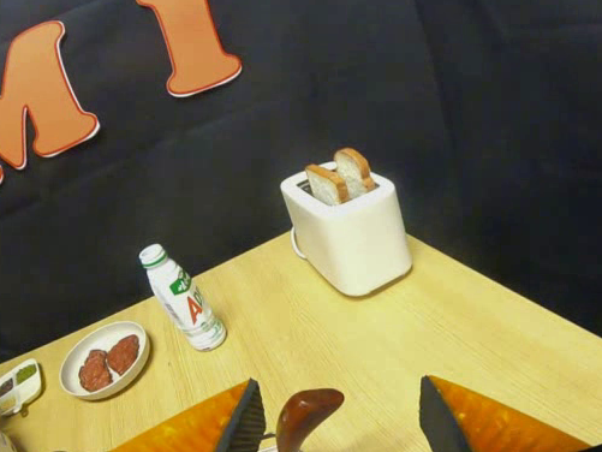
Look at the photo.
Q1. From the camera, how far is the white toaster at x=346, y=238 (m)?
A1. About 0.500 meters from the camera.

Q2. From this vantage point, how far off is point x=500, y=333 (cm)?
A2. About 39.5 centimeters.

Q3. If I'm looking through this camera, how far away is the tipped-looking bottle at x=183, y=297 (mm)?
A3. It's about 517 millimeters away.

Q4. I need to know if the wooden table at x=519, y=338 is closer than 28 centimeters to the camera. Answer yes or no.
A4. no

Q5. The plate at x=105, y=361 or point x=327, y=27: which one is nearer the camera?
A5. I'd say the plate at x=105, y=361.

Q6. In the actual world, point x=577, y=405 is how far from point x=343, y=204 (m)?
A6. Around 0.391 meters.

